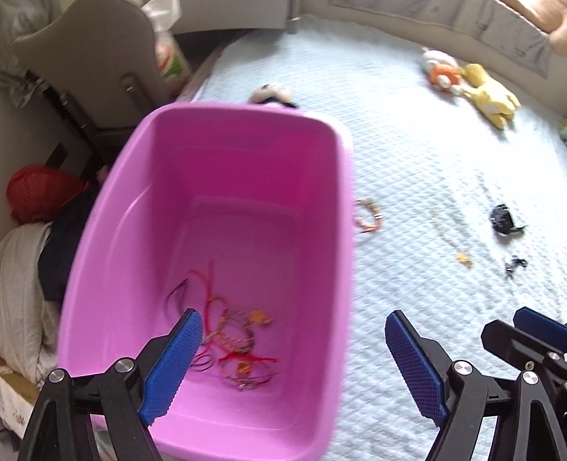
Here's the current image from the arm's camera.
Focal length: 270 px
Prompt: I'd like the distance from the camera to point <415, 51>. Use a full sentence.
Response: The distance between the lens and point <415, 51> is 0.770 meters.

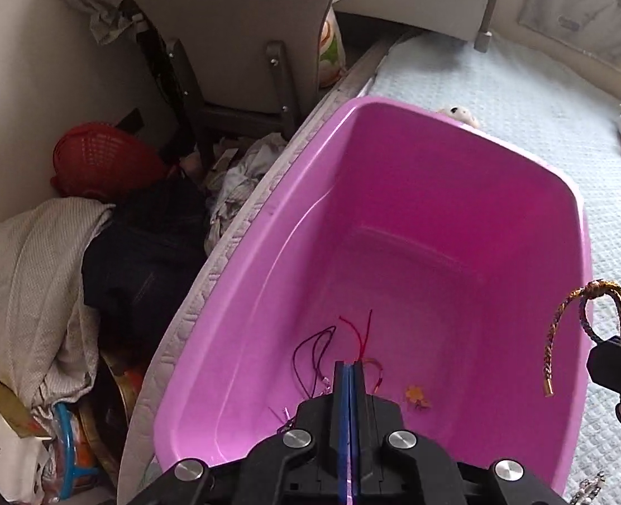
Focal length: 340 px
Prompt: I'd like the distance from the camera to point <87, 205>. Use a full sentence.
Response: The distance between the lens and point <87, 205> is 0.643 meters.

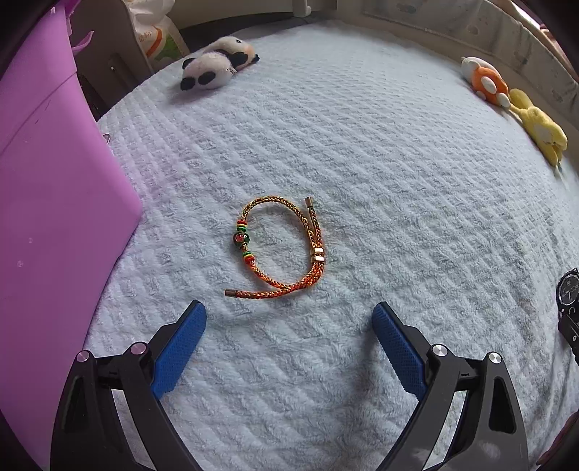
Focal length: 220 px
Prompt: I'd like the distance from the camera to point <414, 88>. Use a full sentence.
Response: The distance between the lens and point <414, 88> is 0.235 meters.

